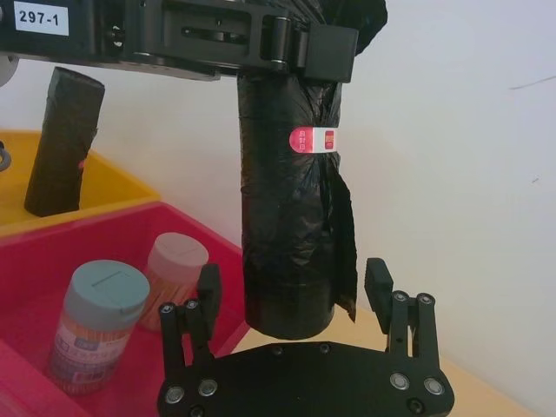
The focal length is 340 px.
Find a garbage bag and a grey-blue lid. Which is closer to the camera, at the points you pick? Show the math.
Garbage bag: at (300, 256), depth ≈ 13.8 cm
Grey-blue lid: at (107, 294), depth ≈ 21.7 cm
Compare the depths: 13.8 < 21.7
Closer: garbage bag
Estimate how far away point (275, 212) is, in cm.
13.3
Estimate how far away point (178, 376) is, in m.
0.106
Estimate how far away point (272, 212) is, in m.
0.134
